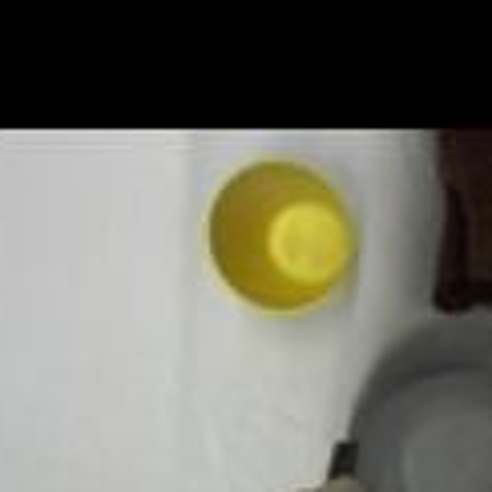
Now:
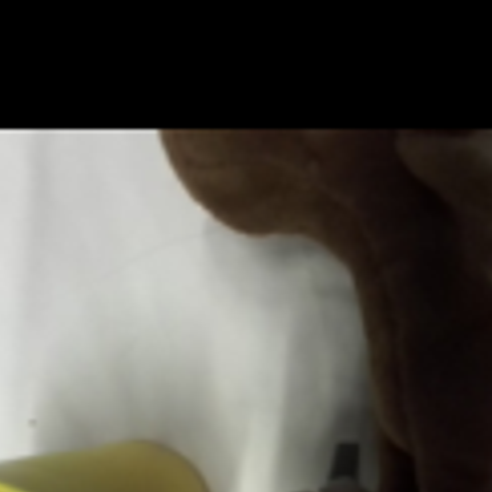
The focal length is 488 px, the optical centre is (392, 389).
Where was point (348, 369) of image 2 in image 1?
[427, 154]
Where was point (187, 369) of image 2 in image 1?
[336, 155]
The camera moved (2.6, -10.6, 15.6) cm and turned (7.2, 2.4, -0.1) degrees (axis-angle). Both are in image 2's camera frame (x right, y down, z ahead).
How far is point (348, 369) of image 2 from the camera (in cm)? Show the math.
Same point in image 1: (427, 154)
Lens distortion: small
With the camera's turn undone = (427, 154) rotated by (-7.2, -2.4, 0.1) degrees = (406, 226)
Parallax in y = 226 − 369 = -143 px
Pixels from centre = 226 − 389 = -163 px
Depth = (focal length × move down − pixels from centre × move ahead) / parallax = (488 × (-10.6) − (-163) × 15.6) / (-143) = (-5172.8 − (-2542.8)) / (-143) = -2630 / (-143) = 18.4 cm
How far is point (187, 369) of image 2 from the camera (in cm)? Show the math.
Same point in image 1: (336, 155)
Lens distortion: small
With the camera's turn undone = (336, 155) rotated by (-7.2, -2.4, 0.1) degrees = (319, 225)
Parallax in y = 225 − 369 = -144 px
Pixels from centre = 225 − 389 = -164 px
Depth = (focal length × move down − pixels from centre × move ahead) / parallax = (488 × (-10.6) − (-164) × 15.6) / (-144) = (-5172.8 − (-2558.4)) / (-144) = -2614.4 / (-144) = 18.2 cm
